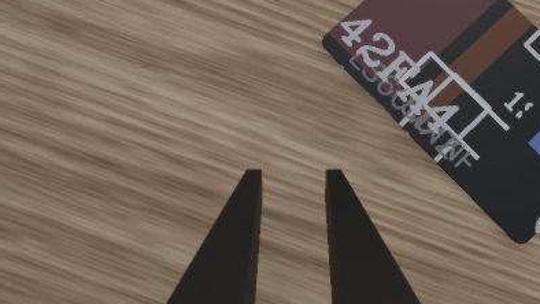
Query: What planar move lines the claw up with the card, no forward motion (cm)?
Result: 5.7 centimeters right / 0.7 centimeters up.
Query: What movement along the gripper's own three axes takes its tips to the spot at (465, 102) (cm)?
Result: 5.2 centimeters right / 0.4 centimeters up / 3.9 centimeters forward.
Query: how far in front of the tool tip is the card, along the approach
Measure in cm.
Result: About 4.2 centimeters.
